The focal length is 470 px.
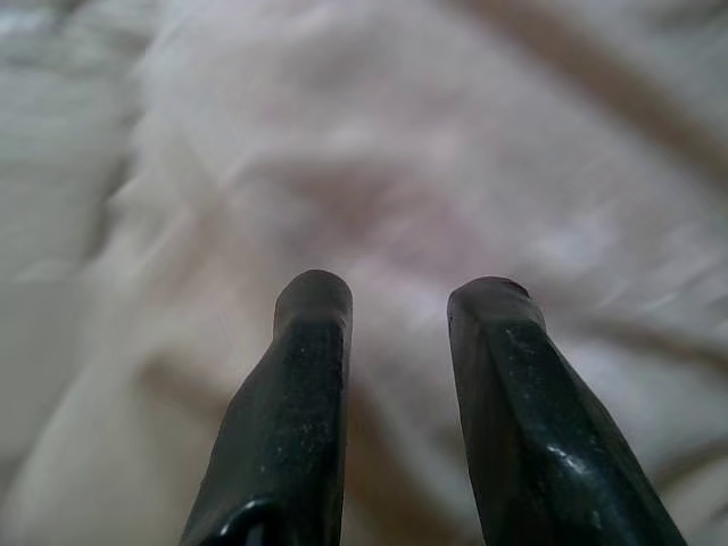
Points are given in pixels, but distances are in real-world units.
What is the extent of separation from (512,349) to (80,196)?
25.8 centimetres

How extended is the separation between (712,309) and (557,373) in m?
0.20

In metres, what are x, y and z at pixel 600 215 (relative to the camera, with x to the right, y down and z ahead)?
(0.104, -0.025, 0.202)

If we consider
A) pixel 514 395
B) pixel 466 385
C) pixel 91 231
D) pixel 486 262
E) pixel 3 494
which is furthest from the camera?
pixel 91 231

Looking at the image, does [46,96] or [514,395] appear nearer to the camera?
[514,395]

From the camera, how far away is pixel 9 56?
0.828 feet

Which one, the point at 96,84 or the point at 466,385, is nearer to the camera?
the point at 466,385

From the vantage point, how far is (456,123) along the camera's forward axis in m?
0.18

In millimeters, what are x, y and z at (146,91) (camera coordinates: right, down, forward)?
(-132, -108, 273)

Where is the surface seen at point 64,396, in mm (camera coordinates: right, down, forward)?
(-145, 60, 219)

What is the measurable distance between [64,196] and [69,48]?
92mm

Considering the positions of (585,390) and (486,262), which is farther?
(486,262)

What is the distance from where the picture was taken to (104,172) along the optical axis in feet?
0.83

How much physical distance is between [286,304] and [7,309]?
212 millimetres

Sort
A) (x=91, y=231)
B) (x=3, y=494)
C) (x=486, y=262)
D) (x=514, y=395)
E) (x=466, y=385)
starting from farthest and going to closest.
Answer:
(x=91, y=231) → (x=3, y=494) → (x=486, y=262) → (x=466, y=385) → (x=514, y=395)

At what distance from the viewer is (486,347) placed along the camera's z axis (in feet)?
0.23

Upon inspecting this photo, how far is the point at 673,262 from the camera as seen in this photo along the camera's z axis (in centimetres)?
20.9

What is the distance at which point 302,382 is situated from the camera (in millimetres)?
61

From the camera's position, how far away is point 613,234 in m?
0.20

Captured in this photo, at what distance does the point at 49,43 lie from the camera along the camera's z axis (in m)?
0.26

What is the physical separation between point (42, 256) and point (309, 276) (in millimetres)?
205

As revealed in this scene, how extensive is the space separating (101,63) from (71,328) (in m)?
0.16

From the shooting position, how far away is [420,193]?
162 millimetres
